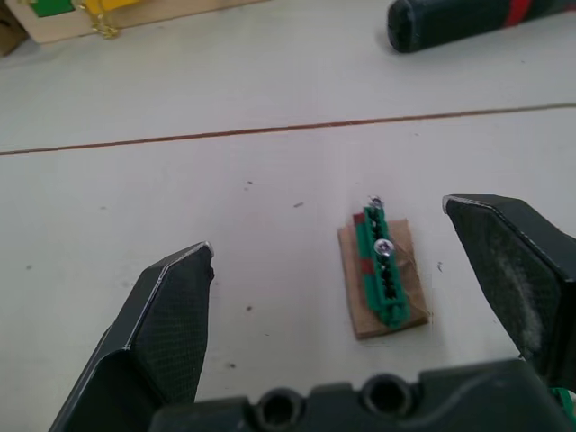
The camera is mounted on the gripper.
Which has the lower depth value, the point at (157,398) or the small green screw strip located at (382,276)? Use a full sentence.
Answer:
Comparing the point at (157,398) with the small green screw strip located at (382,276), the nearer to the camera is the point at (157,398).
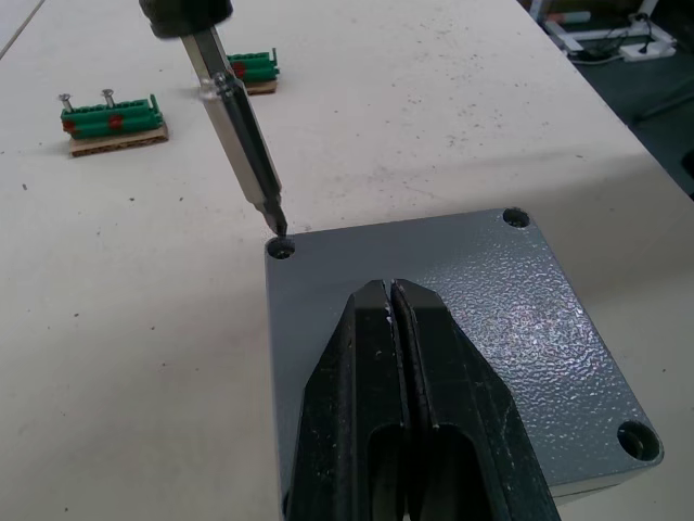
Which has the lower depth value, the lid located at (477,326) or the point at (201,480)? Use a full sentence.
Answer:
Comparing the lid located at (477,326) with the point at (201,480), the nearer to the camera is the lid located at (477,326).
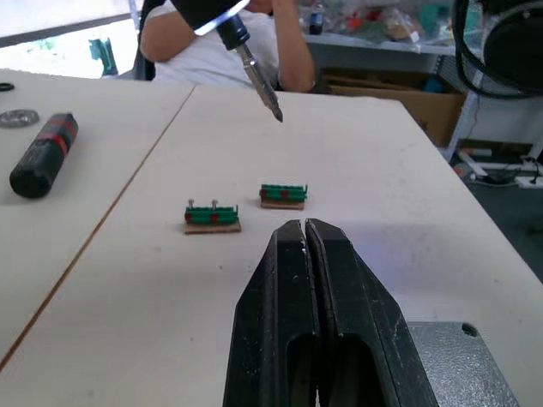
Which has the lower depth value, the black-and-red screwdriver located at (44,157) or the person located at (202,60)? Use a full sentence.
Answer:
Comparing the black-and-red screwdriver located at (44,157) with the person located at (202,60), the nearer to the camera is the black-and-red screwdriver.
